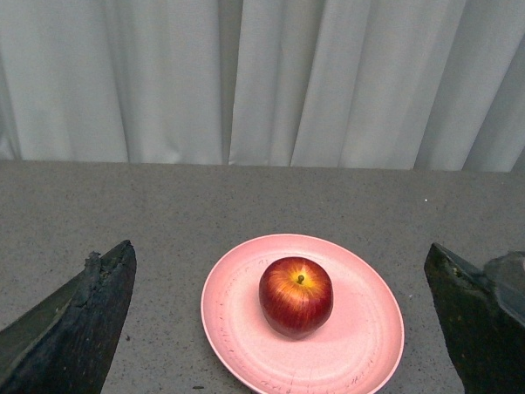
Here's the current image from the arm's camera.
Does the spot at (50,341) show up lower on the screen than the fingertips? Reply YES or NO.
YES.

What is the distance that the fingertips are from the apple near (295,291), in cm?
It measures 26.9 cm.

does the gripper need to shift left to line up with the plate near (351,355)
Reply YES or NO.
NO

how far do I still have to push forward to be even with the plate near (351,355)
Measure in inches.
5.9 in more.

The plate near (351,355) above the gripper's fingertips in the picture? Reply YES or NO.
NO.

